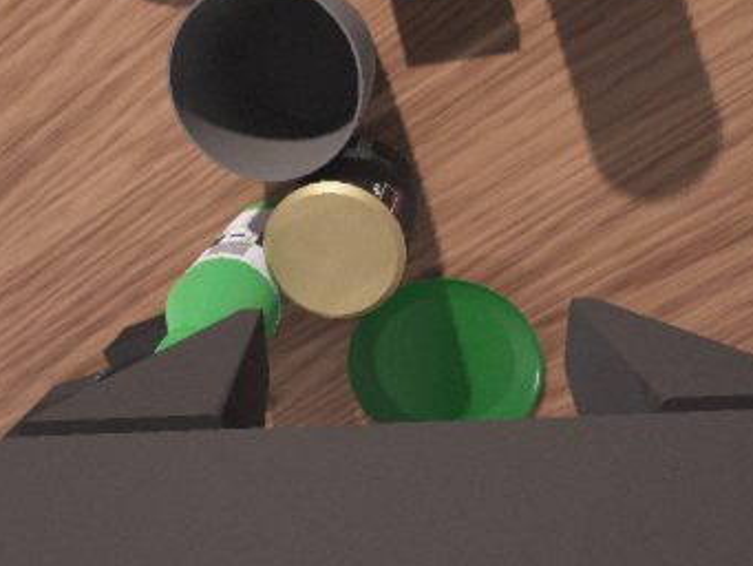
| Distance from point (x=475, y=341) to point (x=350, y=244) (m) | 0.164 |
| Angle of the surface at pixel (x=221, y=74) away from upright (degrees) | 6 |
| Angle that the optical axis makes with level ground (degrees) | 66 |
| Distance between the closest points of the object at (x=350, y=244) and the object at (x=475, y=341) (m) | 0.025 |
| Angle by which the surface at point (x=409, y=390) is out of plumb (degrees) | 90 |
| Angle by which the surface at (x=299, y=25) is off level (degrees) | 0 |
